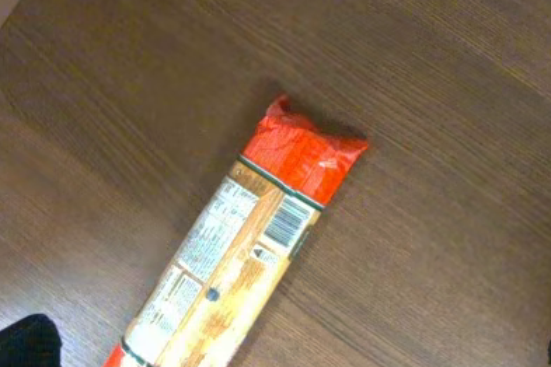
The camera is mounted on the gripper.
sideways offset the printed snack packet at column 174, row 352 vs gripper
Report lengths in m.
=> 0.118 metres left.
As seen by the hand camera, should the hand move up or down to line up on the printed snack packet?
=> Down.
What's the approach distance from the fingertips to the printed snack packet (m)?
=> Roughly 0.190 metres.
